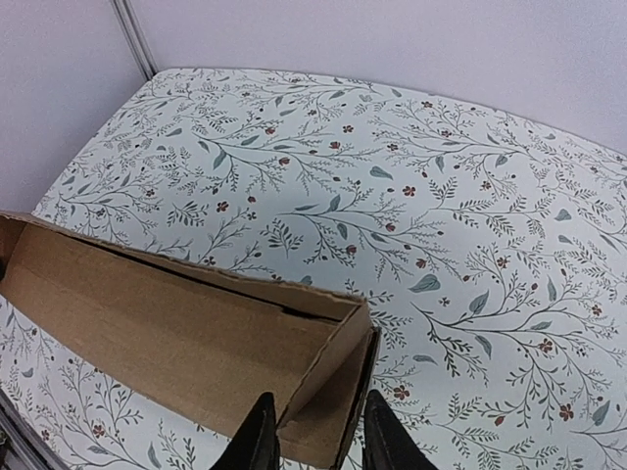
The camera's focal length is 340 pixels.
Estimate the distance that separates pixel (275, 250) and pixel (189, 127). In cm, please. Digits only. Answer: 29.9
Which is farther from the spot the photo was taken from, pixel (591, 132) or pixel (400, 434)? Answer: pixel (591, 132)
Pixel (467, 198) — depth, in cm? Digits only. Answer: 38.6
